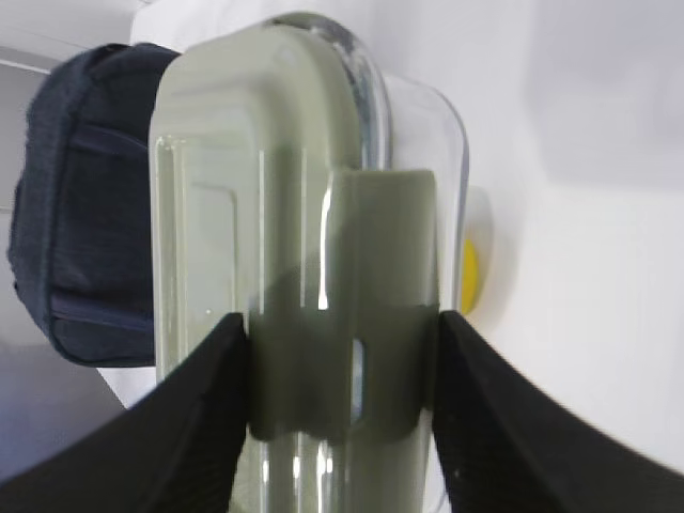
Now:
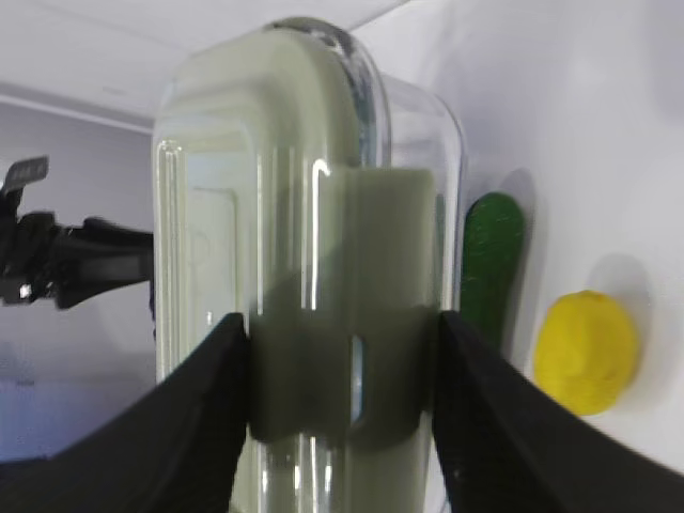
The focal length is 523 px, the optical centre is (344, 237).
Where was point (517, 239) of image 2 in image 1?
hidden
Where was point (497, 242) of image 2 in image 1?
hidden
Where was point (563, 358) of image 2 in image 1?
hidden
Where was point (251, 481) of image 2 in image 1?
moved
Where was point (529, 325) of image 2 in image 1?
hidden
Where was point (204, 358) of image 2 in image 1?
on the gripper
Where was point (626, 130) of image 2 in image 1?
[455, 79]
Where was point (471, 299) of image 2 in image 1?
hidden
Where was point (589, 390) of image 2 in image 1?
hidden
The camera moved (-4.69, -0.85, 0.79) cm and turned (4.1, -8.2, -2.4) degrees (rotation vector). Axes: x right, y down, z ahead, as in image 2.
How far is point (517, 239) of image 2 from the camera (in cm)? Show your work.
Match in image 1: hidden, so can't triangulate
Depth: about 34.7 cm
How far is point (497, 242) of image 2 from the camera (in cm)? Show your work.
Match in image 1: hidden, so can't triangulate
Depth: about 34.5 cm
